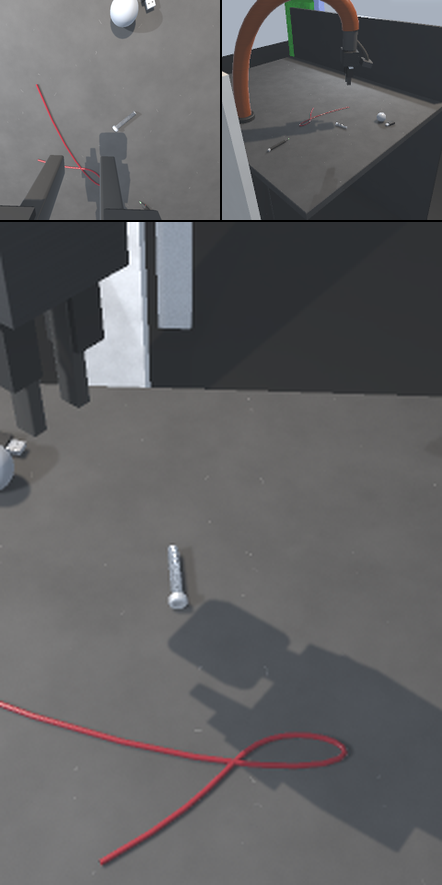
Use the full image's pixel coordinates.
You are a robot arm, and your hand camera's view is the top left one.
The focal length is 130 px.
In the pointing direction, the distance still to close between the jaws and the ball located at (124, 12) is 0.124 meters.
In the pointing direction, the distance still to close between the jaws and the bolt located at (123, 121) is 0.158 meters.
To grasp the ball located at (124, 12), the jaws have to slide right.
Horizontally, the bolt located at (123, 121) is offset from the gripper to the right.
